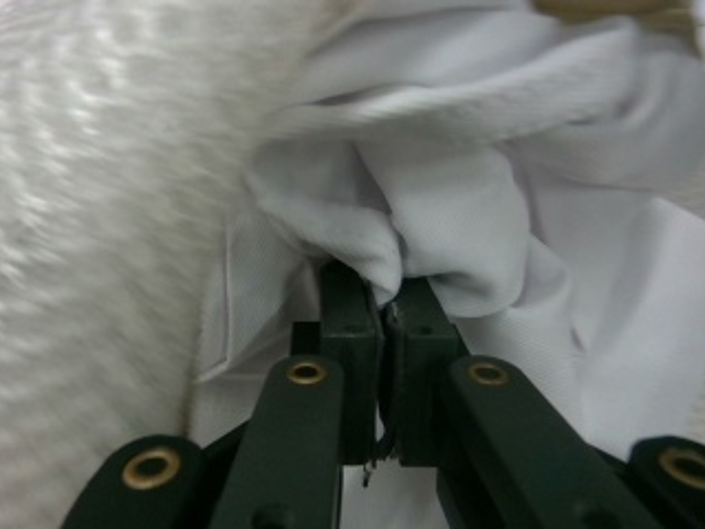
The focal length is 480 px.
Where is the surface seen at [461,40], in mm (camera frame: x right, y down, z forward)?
(20, -42, 90)

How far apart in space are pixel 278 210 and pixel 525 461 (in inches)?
2.52

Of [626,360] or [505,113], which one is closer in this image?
[505,113]

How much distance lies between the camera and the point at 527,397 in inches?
2.51

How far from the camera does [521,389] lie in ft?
0.21

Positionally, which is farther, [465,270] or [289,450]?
[465,270]

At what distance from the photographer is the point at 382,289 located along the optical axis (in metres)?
0.09

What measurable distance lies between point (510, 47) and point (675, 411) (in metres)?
0.12

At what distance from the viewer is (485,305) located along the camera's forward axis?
0.350ft

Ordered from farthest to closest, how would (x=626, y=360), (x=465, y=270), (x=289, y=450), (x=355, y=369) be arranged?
(x=626, y=360) → (x=465, y=270) → (x=355, y=369) → (x=289, y=450)

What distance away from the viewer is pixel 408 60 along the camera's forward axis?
0.09 metres

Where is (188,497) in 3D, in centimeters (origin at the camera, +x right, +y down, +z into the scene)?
(-1.8, 2.5, 5.1)

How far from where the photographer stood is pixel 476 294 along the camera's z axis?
10.4cm

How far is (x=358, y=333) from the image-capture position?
7.6 cm

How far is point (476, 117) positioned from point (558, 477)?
0.06 m

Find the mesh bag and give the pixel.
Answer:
[27,221]

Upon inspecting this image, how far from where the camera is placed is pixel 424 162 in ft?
0.30
